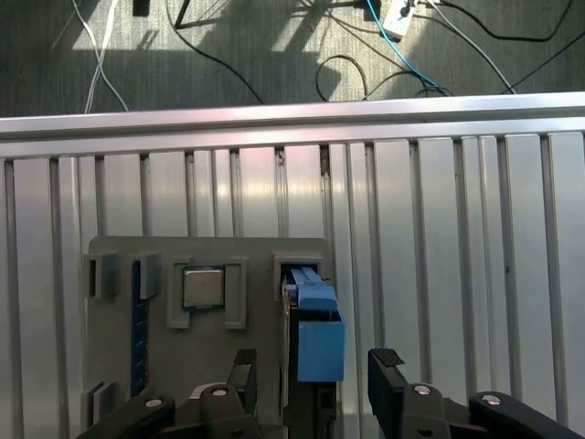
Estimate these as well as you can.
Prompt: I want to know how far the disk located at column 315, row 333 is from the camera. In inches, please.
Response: 6.3 inches

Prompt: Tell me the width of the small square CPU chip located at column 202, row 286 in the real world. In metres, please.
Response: 0.033 metres

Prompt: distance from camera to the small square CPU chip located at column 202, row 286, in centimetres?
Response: 29.8 centimetres

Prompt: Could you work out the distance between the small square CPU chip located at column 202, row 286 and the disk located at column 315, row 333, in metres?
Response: 0.162 metres

